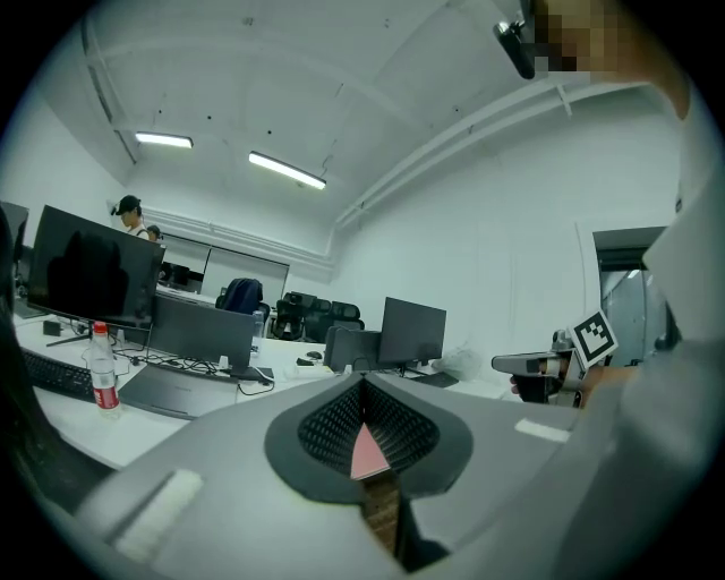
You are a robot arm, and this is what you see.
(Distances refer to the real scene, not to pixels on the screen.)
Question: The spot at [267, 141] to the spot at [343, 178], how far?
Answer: Approx. 1.45m.

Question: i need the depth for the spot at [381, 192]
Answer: Approx. 2.36m.

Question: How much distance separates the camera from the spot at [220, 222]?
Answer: Approx. 2.58m.

